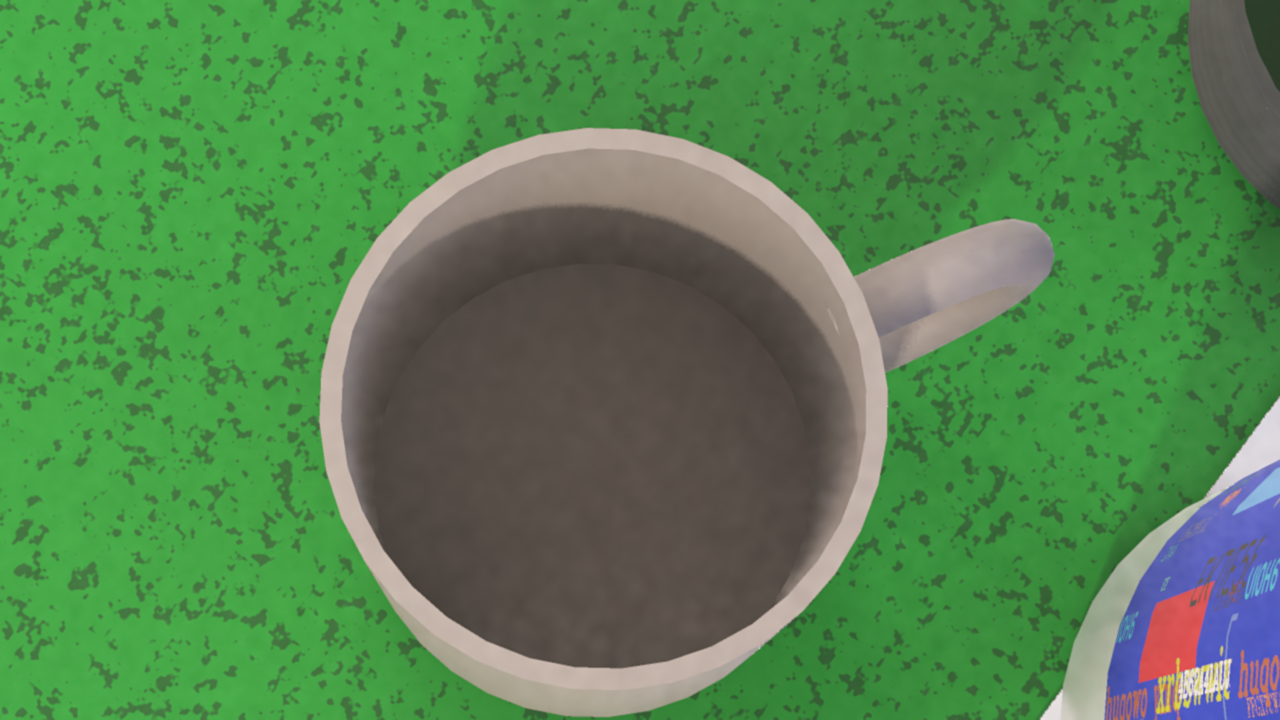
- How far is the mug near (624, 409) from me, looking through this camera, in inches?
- 19.7 inches
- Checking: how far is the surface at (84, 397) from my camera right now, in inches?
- 19.7 inches
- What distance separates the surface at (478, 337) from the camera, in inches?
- 19.7 inches
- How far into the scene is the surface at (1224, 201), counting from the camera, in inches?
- 20.2 inches
